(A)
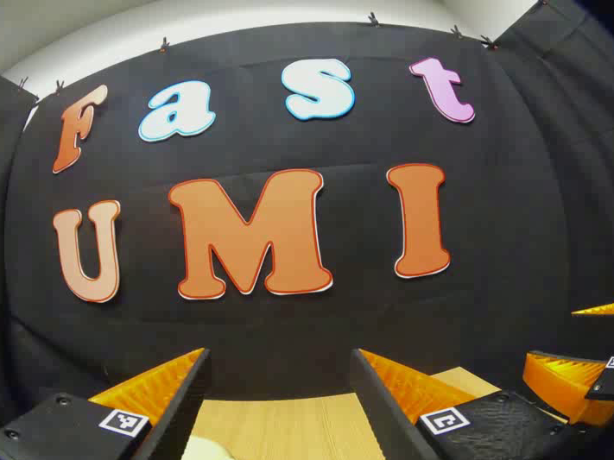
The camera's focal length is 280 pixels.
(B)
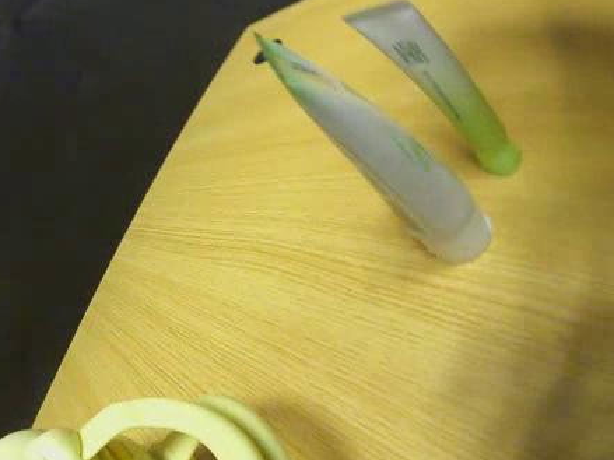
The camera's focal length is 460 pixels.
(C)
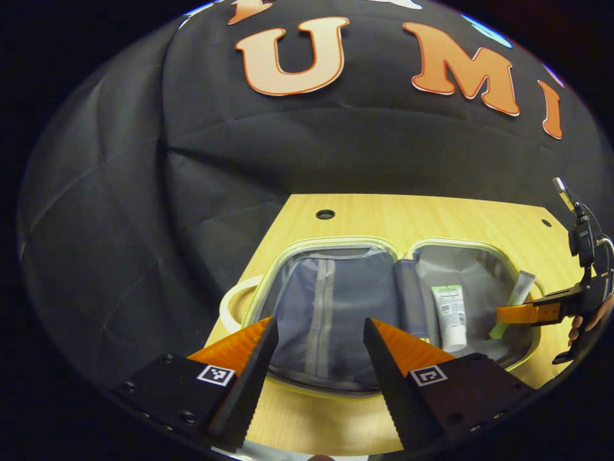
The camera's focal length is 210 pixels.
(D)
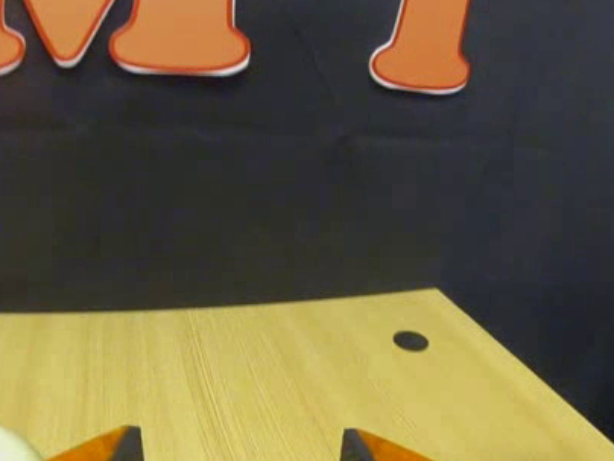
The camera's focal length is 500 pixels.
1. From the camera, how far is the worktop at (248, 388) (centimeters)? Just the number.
60.6
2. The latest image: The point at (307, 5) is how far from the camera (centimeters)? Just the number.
55.7
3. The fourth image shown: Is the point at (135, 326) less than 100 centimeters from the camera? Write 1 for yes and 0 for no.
1
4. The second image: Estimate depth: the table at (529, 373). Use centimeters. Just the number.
19.3
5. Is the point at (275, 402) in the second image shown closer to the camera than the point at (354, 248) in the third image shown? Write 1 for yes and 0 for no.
1
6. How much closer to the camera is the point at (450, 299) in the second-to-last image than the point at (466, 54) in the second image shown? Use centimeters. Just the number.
8.7
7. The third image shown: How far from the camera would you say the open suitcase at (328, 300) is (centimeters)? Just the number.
31.8
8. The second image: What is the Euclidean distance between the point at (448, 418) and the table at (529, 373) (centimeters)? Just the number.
5.0
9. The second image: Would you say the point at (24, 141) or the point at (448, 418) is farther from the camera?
point at (24, 141)
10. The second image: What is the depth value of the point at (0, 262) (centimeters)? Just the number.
46.2
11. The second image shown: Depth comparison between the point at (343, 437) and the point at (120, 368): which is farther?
point at (120, 368)
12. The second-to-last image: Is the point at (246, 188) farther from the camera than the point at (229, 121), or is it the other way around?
point at (246, 188)
